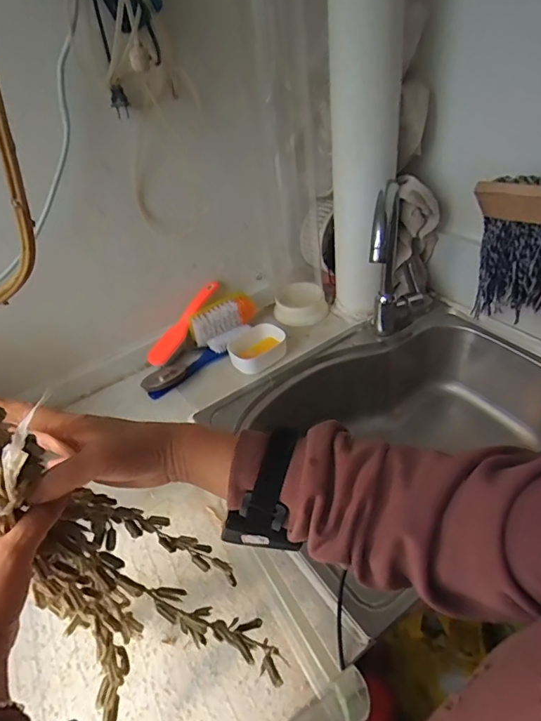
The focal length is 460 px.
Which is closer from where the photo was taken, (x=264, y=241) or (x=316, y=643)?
(x=316, y=643)

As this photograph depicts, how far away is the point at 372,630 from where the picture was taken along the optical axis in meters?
0.497

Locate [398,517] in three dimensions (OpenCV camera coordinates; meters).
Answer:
(0.088, 0.107, 0.318)

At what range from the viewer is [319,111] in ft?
2.531

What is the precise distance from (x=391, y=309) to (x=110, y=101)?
54.6 cm

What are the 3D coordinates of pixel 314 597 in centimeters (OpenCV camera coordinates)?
(5.0, 27.1, 53.8)

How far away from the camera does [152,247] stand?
785 mm

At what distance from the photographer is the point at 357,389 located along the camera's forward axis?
0.890m

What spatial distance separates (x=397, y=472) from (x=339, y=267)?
0.616 m

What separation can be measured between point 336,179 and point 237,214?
18.8 cm

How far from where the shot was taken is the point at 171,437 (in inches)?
14.79

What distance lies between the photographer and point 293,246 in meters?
0.909

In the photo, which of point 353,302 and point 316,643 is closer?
point 316,643

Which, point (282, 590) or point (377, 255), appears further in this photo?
point (377, 255)

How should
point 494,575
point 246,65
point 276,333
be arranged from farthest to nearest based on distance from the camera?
point 276,333
point 246,65
point 494,575

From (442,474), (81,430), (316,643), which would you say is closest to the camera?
(442,474)

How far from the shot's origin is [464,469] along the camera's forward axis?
0.326 m

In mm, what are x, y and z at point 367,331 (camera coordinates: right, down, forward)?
(183, -56, 875)

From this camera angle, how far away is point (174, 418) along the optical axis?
0.764 meters

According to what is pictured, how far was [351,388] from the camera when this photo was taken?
0.883 metres

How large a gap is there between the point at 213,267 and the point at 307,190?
0.730ft

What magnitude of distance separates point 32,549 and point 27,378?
514 mm

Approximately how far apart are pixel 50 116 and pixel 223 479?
55.1 centimetres
